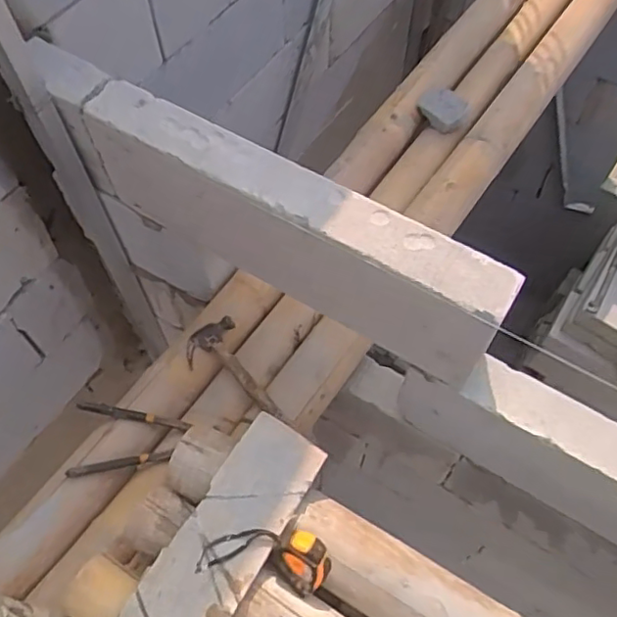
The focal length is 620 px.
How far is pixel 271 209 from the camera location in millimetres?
758

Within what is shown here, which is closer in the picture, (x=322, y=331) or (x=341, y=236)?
(x=341, y=236)

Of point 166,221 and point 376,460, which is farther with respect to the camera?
point 376,460

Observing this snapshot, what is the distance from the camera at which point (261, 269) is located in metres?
0.909

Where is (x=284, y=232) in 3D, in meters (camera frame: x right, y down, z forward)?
(-0.030, -0.095, 0.779)

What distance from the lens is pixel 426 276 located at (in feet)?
2.306

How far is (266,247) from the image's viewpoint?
838 millimetres

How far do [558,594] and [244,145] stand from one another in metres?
1.127

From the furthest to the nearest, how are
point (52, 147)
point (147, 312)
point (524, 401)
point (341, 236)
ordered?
1. point (147, 312)
2. point (52, 147)
3. point (524, 401)
4. point (341, 236)

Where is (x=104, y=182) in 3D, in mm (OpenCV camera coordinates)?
(-321, -198, 980)

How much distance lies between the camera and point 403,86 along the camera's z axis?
4.363ft

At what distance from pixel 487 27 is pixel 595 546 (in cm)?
112.9

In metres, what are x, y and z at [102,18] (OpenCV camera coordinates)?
(-0.351, -0.494, 1.060)

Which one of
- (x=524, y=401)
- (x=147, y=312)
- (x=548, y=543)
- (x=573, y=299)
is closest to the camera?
(x=524, y=401)

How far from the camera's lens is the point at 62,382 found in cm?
140.5

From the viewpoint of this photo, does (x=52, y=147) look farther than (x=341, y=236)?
Yes

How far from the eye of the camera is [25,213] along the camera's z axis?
42.15 inches

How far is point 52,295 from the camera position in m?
1.245

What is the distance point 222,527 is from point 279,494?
0.080 meters

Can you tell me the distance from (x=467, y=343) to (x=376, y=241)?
6.63 inches

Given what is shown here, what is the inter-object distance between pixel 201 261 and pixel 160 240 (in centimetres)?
8.4

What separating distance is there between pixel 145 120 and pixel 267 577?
1.962 ft

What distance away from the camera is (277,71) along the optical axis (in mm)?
1549
